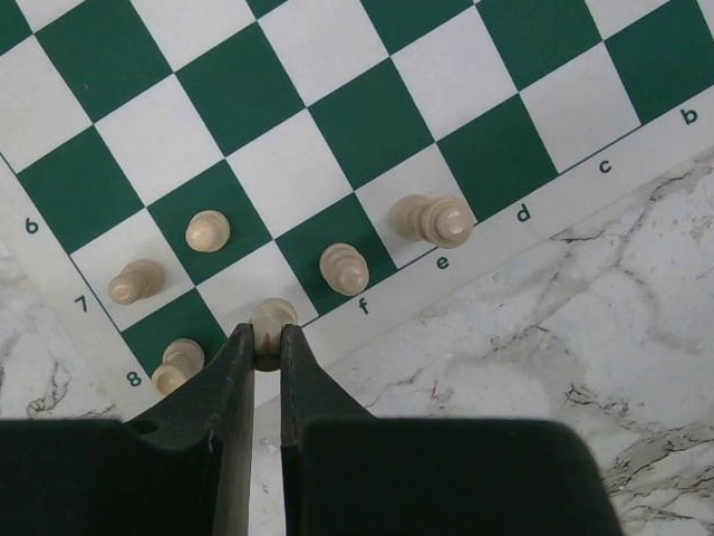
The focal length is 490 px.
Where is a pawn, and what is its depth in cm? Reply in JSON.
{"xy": [343, 265], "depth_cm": 16.5}
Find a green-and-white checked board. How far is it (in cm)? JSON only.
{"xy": [119, 114], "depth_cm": 18.5}
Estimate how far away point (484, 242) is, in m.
0.20
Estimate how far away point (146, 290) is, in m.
0.19
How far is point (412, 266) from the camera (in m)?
0.20
